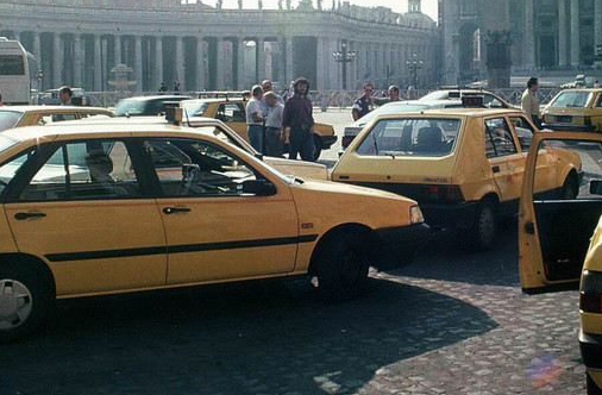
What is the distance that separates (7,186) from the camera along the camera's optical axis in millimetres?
7324

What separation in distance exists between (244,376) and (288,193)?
2091 millimetres

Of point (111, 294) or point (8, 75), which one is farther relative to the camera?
point (8, 75)

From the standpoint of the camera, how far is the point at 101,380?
20.5 feet

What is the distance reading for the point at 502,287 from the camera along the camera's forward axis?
8.91m

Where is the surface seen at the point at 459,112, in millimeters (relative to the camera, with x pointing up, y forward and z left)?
(887, 11055, -1659)

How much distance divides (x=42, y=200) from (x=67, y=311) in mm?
1128

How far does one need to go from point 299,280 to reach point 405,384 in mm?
3382

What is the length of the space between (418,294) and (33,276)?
121 inches

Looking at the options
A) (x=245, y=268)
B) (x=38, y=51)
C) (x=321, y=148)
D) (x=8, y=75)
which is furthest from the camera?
(x=38, y=51)

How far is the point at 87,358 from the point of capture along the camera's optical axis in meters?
6.72

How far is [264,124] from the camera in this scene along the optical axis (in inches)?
749

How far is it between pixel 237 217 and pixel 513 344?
217 cm

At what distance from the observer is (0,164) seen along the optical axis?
740 centimetres

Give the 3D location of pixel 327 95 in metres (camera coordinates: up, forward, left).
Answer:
(6.64, 69.64, -1.75)

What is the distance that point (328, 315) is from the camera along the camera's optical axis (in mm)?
7847

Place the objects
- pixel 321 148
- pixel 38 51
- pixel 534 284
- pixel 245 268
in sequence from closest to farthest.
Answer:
1. pixel 534 284
2. pixel 245 268
3. pixel 321 148
4. pixel 38 51

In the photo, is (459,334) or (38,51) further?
(38,51)

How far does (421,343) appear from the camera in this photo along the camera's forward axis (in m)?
7.01

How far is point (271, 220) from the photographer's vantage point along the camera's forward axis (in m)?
7.91

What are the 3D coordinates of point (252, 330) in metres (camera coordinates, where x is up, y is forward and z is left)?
(-0.90, 7.42, 0.32)

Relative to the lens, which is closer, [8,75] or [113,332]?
[113,332]

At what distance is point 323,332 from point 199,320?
0.96 m
